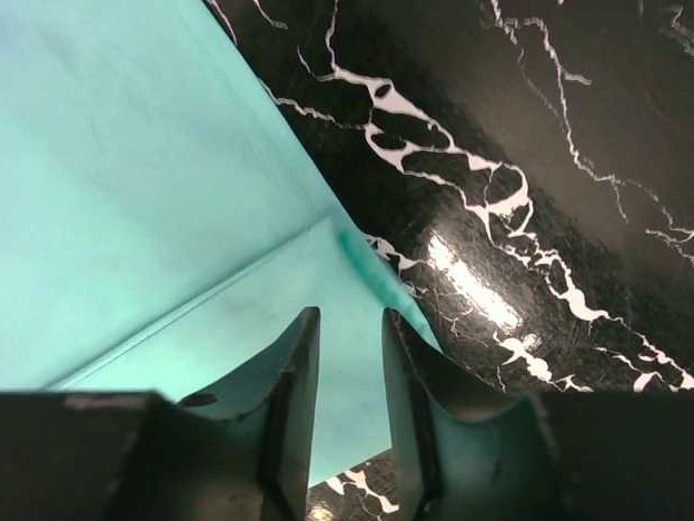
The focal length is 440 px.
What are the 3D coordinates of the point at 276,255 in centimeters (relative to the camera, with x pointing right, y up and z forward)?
(-3.1, 0.2, 19.2)

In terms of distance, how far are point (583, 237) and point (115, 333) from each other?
21.6 cm

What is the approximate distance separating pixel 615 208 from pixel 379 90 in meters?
0.11

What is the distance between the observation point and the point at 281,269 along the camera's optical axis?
19.3 centimetres

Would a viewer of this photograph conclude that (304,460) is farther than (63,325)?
No

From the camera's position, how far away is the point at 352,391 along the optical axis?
0.20 meters

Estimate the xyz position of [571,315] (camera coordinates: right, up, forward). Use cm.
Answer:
(9.8, -2.4, 18.8)

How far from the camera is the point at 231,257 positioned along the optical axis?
0.19 meters

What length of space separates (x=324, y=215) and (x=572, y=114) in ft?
0.35

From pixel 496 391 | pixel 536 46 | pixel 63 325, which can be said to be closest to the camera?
pixel 496 391

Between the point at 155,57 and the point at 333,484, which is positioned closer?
the point at 155,57

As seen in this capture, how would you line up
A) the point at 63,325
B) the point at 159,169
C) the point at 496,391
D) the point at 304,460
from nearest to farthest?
the point at 496,391
the point at 304,460
the point at 159,169
the point at 63,325

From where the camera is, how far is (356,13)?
16.7 cm

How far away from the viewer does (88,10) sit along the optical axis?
17.5 centimetres

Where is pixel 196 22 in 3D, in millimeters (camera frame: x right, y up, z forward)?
(-60, 94, 173)

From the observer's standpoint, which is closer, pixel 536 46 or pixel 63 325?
pixel 536 46

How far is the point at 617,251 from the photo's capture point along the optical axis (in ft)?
0.59

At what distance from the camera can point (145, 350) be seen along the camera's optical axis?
8.18 inches

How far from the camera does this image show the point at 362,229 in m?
0.19

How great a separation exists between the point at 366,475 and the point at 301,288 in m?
0.10

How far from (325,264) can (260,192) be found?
0.136 ft

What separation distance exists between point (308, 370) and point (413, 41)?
0.425 ft

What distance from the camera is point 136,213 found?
193 millimetres
